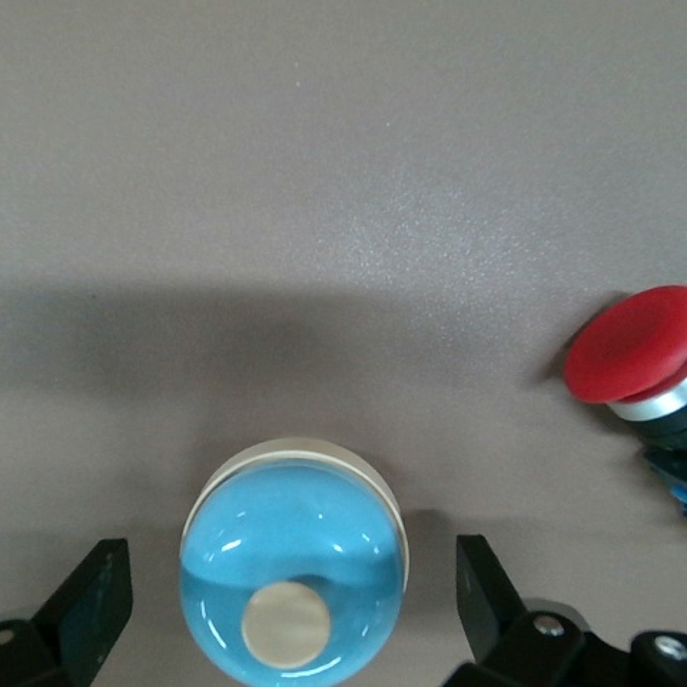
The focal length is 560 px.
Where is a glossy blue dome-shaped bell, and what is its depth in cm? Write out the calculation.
Location: (295, 551)
Edges: (181, 563), (407, 563)
Size in the image = 407 - 181 = 226 px
True size: about 5.5 cm
Distance from the camera = focal length * true size / size in the image = 560 * 5.5 / 226 = 13.6 cm
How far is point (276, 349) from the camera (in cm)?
15.6
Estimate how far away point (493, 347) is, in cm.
15.6
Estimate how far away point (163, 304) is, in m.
0.15
